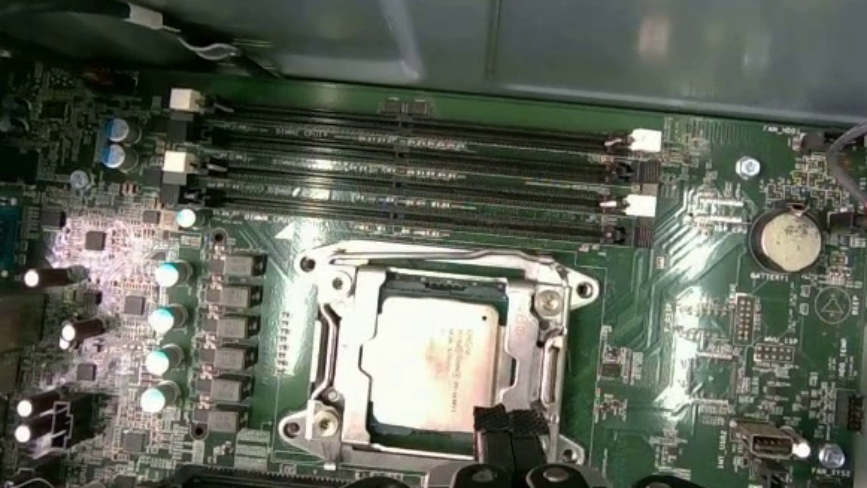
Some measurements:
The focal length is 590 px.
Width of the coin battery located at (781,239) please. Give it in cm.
2.3 cm
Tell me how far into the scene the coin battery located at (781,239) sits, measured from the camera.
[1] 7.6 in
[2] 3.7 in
[1] 7.6 in
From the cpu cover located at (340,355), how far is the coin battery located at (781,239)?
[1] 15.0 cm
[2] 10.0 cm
[1] 15.0 cm
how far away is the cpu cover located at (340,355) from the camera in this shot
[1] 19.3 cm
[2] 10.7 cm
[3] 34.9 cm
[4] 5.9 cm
[1] 19.3 cm
